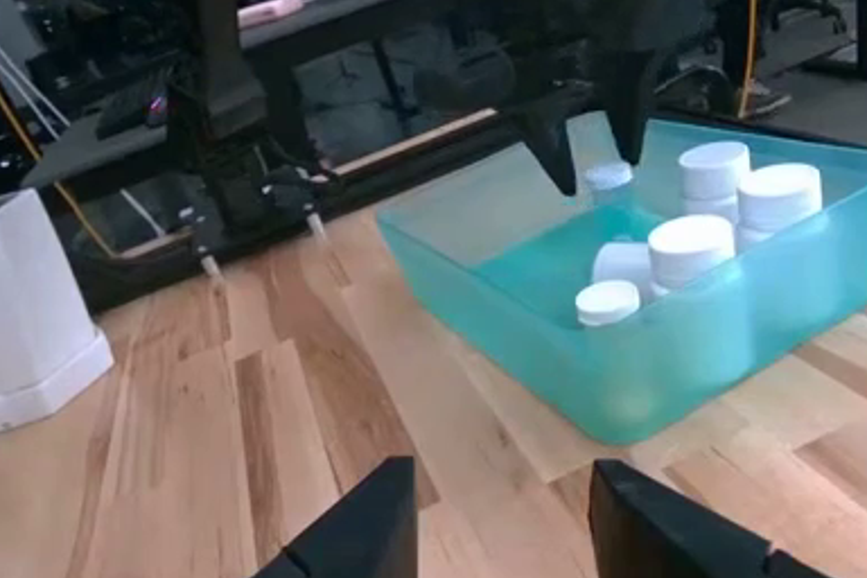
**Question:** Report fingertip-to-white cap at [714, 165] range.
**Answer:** ~31.5 cm

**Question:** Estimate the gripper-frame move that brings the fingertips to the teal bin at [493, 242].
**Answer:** Right by 2.3 cm, down by 5.2 cm, forward by 44.0 cm

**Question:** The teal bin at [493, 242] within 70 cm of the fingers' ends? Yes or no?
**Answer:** Yes

